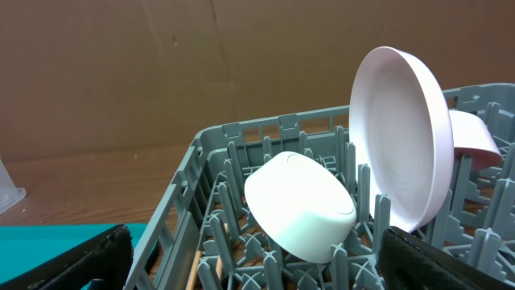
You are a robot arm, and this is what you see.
How far are the gripper fingertips from the small white cup at (299,200)? Roughly is fine.
Answer:
14 centimeters
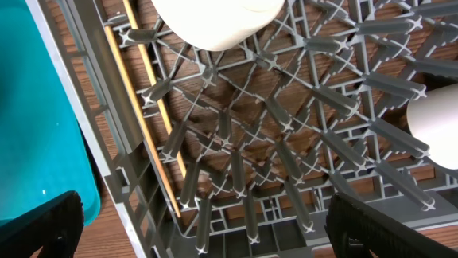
How far are the gripper fingertips from the grey dish rack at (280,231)? Roughly is fine.
Answer:
27 centimeters
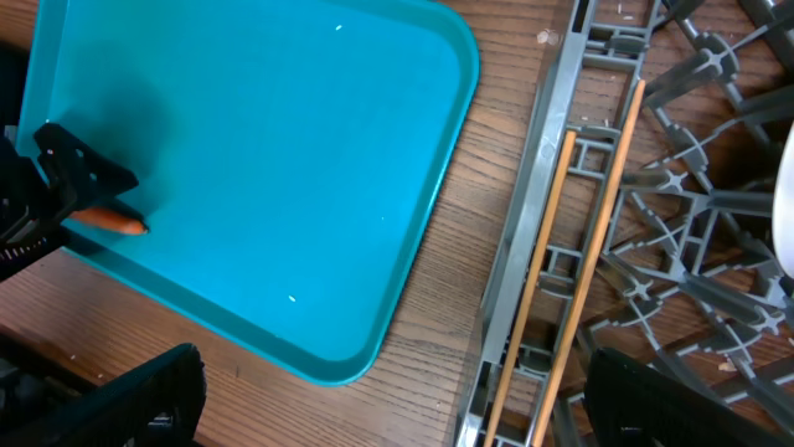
How far are the gripper fingertips from the teal tray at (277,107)? Roughly is fine.
Answer:
29 centimeters
